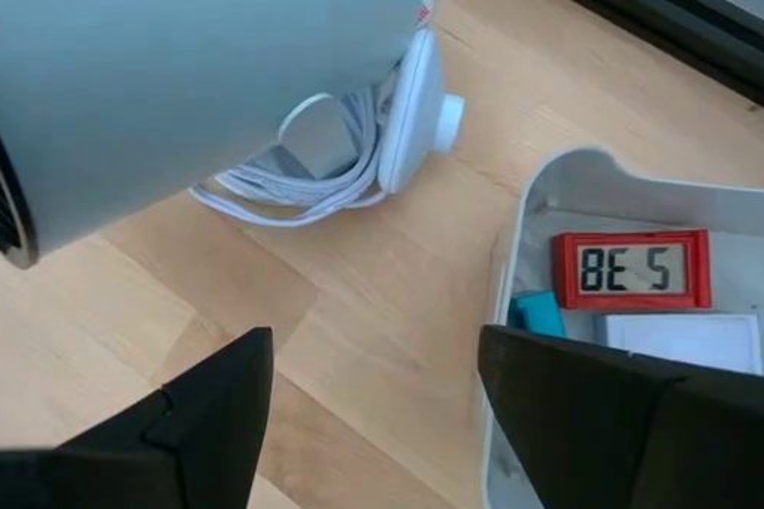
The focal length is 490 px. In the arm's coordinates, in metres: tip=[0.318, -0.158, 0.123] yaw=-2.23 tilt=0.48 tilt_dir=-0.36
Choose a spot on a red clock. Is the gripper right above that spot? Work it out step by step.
Red clock: at (633, 269)
Where the gripper would land: (400, 330)
Gap right in the picture ~ 0.105 m
Gap up in the picture ~ 0.028 m
Picture right, in the arm's axes = (cos(yaw), sin(yaw)) = (cos(-2.23), sin(-2.23)) = (-0.612, -0.790)
Picture up, in the arm's axes = (-sin(yaw), cos(yaw)) = (0.790, -0.612)
Move = gap right * picture right + gap up * picture up = 0.105 * (-0.612, -0.790) + 0.028 * (0.790, -0.612) = (-0.042, -0.100) m
Goal = tip + move = (0.318, -0.158) + (-0.042, -0.100) = (0.276, -0.258) m
Length of the move = sqrt((-0.042)**2 + (-0.100)**2) = 0.108 m
Lined up (within 0.02 m)? 0.108 >= 0.02, so no
